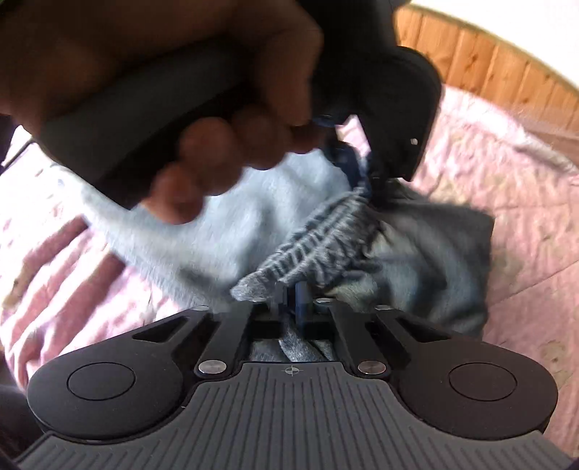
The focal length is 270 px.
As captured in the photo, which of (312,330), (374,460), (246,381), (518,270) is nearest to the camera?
(374,460)

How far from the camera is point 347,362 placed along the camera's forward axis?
0.211 feet

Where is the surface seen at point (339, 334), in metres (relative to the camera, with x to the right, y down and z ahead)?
(0.013, 0.028, 0.076)

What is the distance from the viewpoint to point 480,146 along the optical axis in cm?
42.2

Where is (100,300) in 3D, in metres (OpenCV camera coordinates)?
(-0.165, 0.051, 0.179)

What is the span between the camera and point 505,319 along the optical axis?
0.188m

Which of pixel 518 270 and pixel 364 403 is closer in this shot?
pixel 364 403

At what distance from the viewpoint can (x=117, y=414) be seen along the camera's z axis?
38 millimetres

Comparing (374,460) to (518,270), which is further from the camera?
(518,270)

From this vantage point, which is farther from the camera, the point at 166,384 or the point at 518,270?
the point at 518,270

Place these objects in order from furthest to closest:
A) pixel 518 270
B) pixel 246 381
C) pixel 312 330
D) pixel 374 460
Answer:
pixel 518 270
pixel 312 330
pixel 246 381
pixel 374 460

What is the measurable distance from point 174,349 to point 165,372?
0.010m

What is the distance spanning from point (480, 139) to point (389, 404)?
572 millimetres

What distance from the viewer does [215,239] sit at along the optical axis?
8.97 inches

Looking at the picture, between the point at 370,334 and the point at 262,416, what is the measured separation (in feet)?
0.139

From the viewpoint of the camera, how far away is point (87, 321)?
6.45 inches

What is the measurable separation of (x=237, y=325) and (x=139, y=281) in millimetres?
161

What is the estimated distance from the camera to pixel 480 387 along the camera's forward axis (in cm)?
4.5

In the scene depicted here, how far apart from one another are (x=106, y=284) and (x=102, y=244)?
0.049 m

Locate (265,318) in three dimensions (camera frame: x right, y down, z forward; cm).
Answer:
(-1.1, 2.9, 9.5)

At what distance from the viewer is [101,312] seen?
0.563 ft

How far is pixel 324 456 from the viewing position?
0.116 feet
